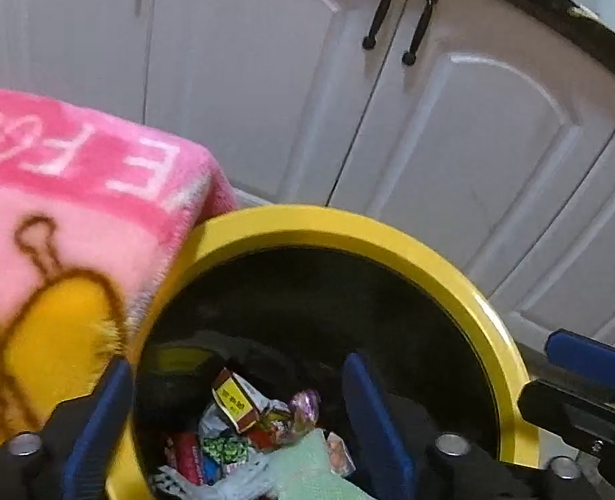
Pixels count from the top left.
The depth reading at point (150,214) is 189 mm.
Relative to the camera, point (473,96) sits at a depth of 572 mm.
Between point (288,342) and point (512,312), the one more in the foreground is point (288,342).
